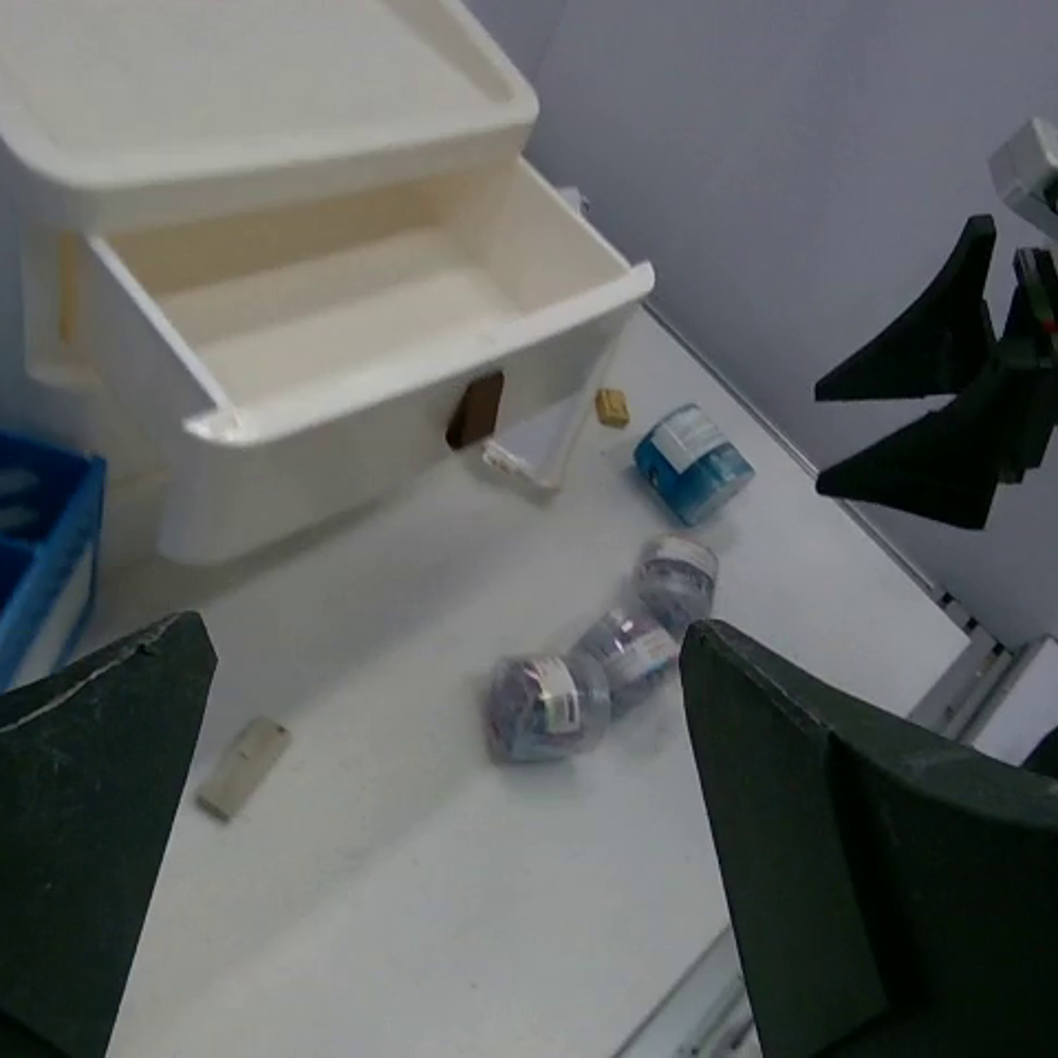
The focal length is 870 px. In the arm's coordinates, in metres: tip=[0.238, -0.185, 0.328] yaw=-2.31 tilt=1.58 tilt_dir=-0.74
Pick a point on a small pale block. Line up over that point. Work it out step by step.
Small pale block: at (261, 743)
Where the gripper would land: (190, 1003)
Offset right in the picture ≈ 0.009 m
Offset up in the picture ≈ 0.119 m
Picture right, in the arm's axes = (cos(yaw), sin(yaw)) = (cos(-2.31), sin(-2.31)) = (-0.674, -0.739)
Picture up, in the arm's axes = (-sin(yaw), cos(yaw)) = (0.739, -0.674)
Move = offset right × picture right + offset up × picture up = 0.009 × (-0.674, -0.739) + 0.119 × (0.739, -0.674) = (0.082, -0.087) m
New position = tip + move = (0.238, -0.185) + (0.082, -0.087) = (0.320, -0.272) m
Distance to move = √(0.082² + (-0.087)²) = 0.120 m
Lined up before moving (within 0.02 m)? 0.120 ≥ 0.02, so no
